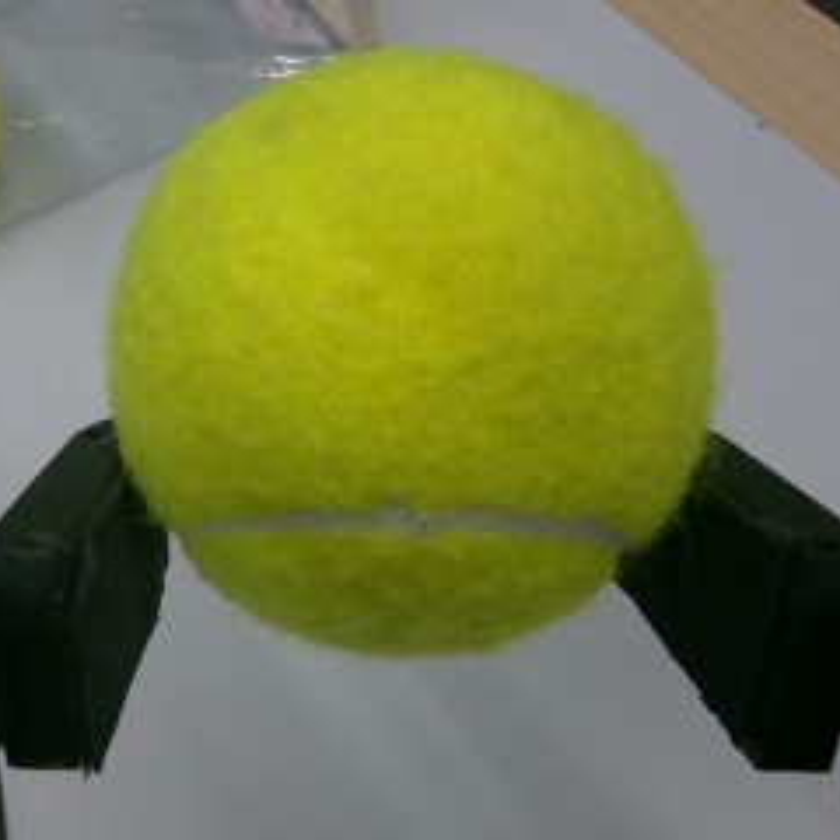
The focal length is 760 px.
**Question:** What's the camera's distance to the tennis ball at pixel 414,323? Use cm.
**Answer:** 5.9

**Question:** How wide do my fingers need to spread to hold the tennis ball at pixel 414,323? Use cm.
**Answer:** 5.5

